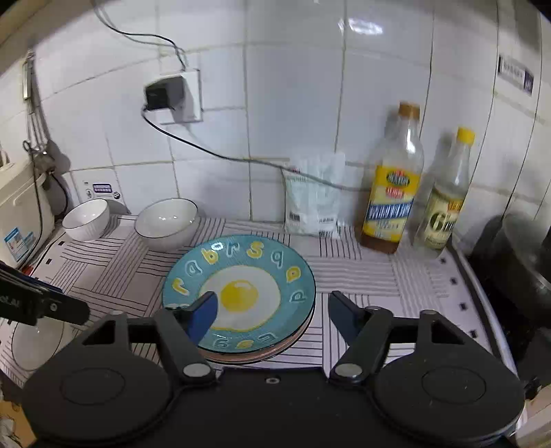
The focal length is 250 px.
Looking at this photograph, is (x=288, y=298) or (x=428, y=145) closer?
(x=288, y=298)

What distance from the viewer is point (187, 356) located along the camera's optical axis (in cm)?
6.2

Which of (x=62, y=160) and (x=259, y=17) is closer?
(x=259, y=17)

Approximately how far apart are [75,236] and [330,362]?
20.16 inches

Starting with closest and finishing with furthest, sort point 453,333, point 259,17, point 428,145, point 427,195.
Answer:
point 453,333 → point 259,17 → point 428,145 → point 427,195

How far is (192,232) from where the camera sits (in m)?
0.418

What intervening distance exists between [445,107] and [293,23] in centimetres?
28.5

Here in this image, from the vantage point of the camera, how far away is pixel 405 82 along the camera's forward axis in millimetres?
317

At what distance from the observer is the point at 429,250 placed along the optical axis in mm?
409

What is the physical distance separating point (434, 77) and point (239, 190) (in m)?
0.414

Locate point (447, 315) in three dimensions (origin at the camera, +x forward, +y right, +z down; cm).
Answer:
(32.0, 27.4, 12.2)

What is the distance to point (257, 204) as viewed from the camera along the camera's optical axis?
0.496 meters

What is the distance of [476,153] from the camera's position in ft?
1.187

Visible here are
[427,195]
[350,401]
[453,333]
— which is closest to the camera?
[350,401]

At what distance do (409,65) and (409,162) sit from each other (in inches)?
6.46

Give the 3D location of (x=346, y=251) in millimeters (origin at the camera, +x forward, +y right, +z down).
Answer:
(436, 131, 24)

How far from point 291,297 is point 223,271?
4.30 inches

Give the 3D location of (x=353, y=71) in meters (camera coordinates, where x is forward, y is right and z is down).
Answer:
(0.322, 0.127, -0.254)

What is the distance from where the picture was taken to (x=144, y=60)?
12.79 inches

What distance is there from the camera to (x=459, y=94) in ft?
0.995

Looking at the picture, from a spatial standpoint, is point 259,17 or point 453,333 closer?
point 453,333

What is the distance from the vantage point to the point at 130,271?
397 mm
